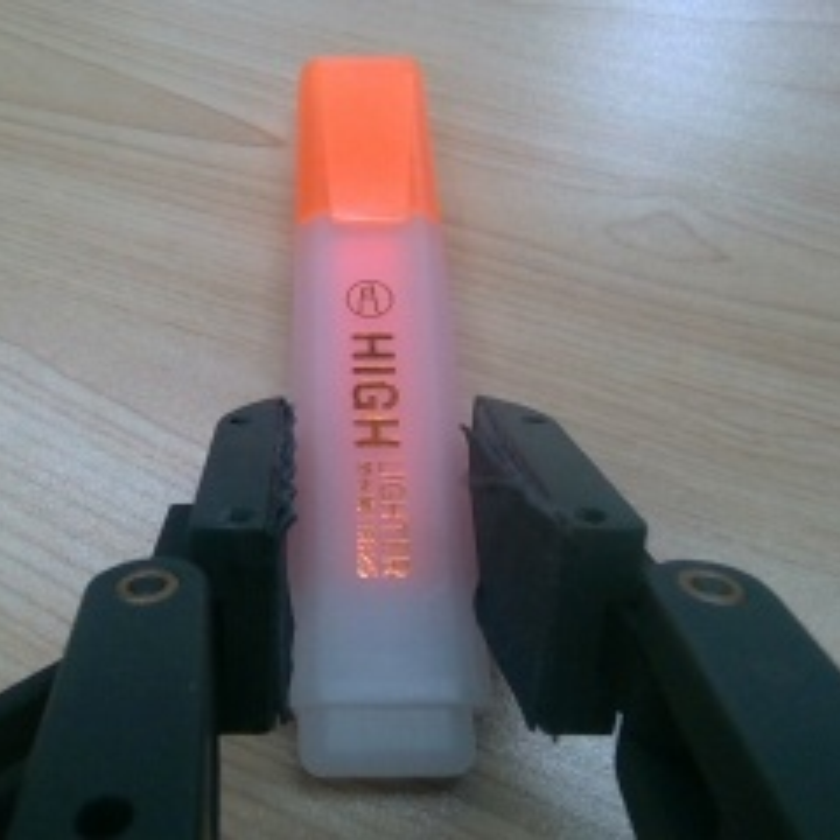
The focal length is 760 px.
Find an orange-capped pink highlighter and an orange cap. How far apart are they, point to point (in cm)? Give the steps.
Orange-capped pink highlighter: pixel (390, 652), depth ≈ 7.9 cm
Orange cap: pixel (362, 120), depth ≈ 11.4 cm
Gap across the image ≈ 6.9 cm
Depth gap = 11.4 − 7.9 = 3.5 cm
Total distance = √(gap across the image² + depth gap²) = √(6.9² + 3.5²) = 7.7 cm
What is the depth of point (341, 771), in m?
0.08
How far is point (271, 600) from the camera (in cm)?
7.4
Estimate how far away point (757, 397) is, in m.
0.12
